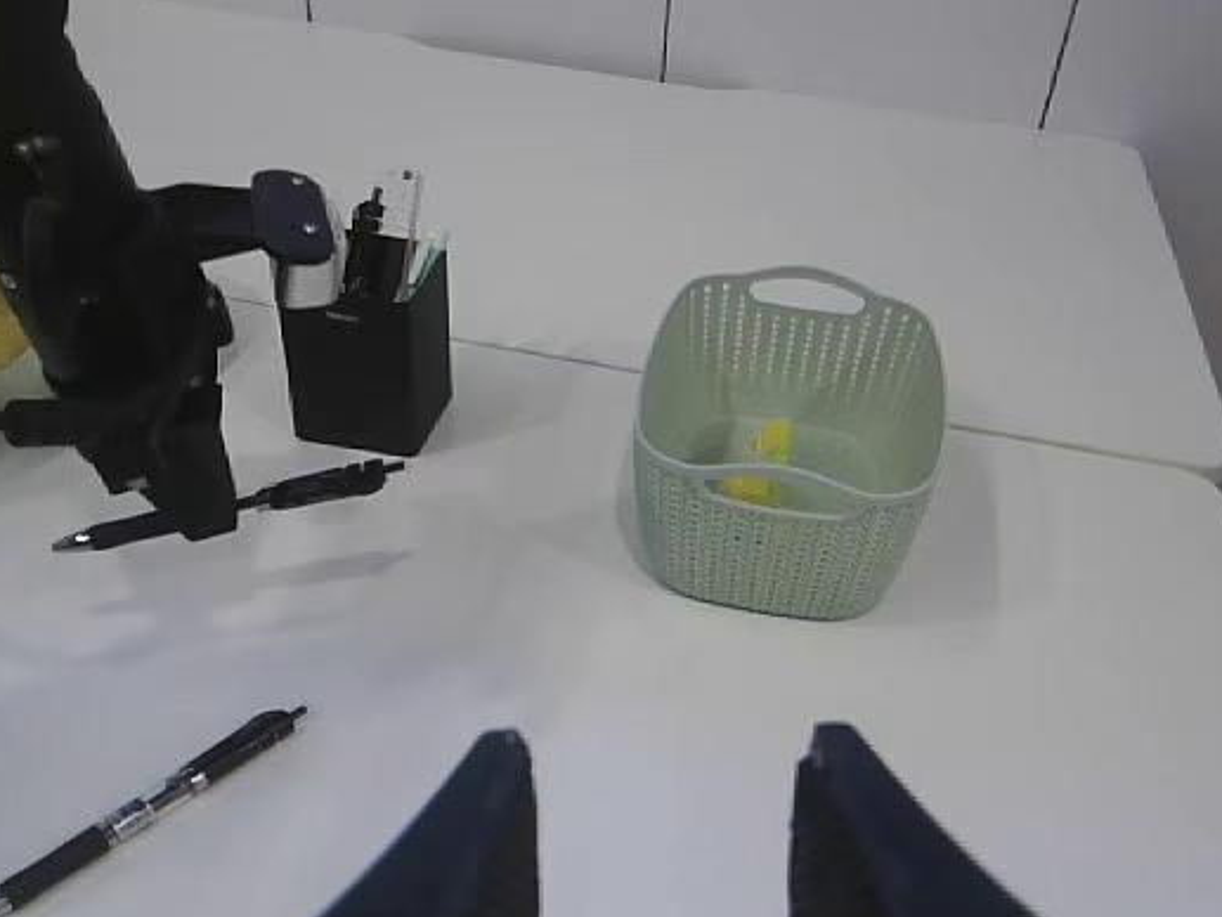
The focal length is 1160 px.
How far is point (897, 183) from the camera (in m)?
1.055
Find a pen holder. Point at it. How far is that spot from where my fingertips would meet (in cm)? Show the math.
Where the fingertips would meet: pixel (659, 760), depth ≈ 12.1 cm
Pen holder: pixel (369, 360), depth ≈ 64.4 cm
Forward = object depth - fingertip depth = 64.4 - 12.1 = 52.3 cm
Right of the fingertips ≈ -16.5 cm
Down from the fingertips ≈ -11.2 cm
Straight-line distance = √(forward² + right² + down²) = √(52.3² + (-16.5)² + (-11.2)²) = 56.0 cm
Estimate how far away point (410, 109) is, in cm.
111.0
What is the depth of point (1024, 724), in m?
0.554
